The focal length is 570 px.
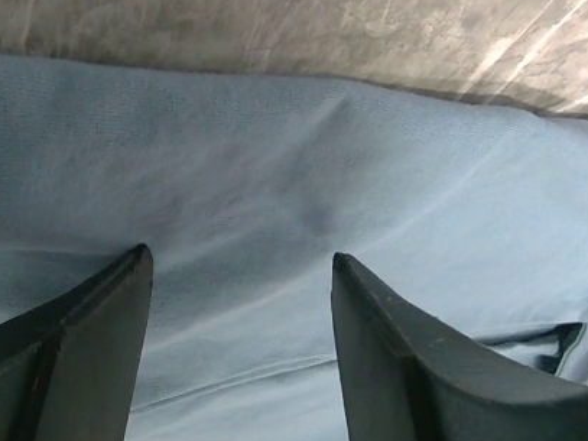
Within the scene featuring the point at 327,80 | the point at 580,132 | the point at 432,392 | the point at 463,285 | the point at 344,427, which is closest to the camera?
the point at 432,392

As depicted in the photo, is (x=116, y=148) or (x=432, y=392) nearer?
(x=432, y=392)

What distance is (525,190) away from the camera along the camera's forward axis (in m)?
0.202

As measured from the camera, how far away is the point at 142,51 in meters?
0.106

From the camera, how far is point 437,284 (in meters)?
0.227

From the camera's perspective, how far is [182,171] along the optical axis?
0.129 meters

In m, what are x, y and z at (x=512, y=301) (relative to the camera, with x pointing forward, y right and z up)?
(0.270, 0.101, -0.037)

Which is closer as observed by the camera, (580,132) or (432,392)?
(432,392)

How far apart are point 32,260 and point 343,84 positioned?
0.085 m

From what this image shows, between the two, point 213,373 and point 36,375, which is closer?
point 36,375

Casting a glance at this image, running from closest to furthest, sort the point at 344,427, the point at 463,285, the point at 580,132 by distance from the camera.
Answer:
the point at 580,132, the point at 463,285, the point at 344,427

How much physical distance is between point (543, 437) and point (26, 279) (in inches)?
4.86

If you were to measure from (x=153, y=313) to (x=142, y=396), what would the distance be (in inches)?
1.77

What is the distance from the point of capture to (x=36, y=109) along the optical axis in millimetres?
102

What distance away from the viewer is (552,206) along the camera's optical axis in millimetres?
220

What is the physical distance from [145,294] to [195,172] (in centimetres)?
3.7

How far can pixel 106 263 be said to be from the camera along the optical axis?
141 mm

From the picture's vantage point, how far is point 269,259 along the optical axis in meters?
0.166

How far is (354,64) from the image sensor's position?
0.133 meters

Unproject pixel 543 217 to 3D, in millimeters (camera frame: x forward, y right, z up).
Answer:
(224, 96, 1)

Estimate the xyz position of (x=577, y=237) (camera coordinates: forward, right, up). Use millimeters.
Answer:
(251, 122, -7)

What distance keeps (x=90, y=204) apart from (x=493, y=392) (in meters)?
0.092
